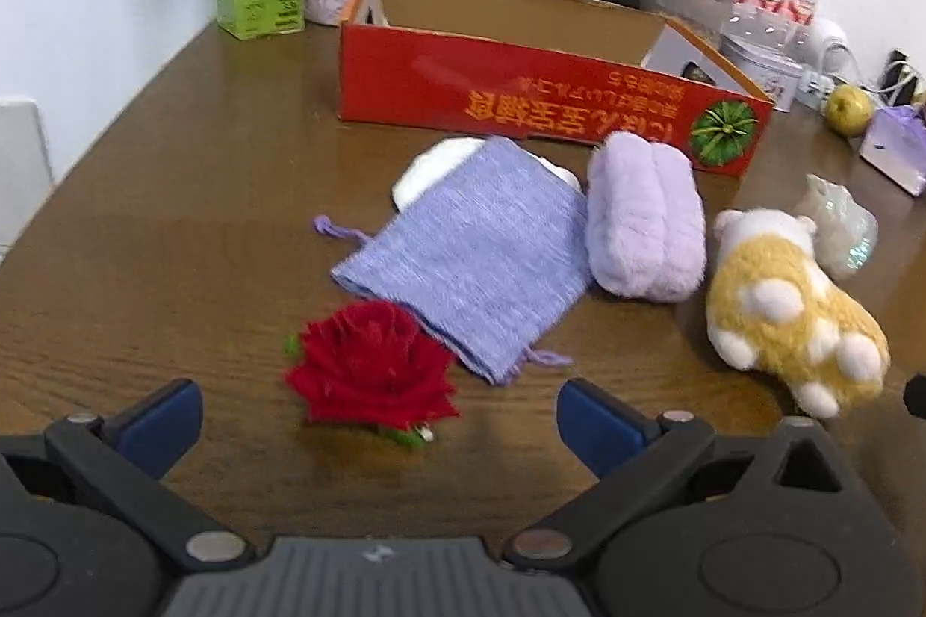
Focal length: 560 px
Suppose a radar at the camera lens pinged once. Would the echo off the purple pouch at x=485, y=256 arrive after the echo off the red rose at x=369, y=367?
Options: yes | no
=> yes
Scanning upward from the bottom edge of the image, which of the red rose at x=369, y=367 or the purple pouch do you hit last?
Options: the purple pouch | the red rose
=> the purple pouch
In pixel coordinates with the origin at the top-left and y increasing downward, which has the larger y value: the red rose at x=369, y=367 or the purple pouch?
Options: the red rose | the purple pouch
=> the red rose
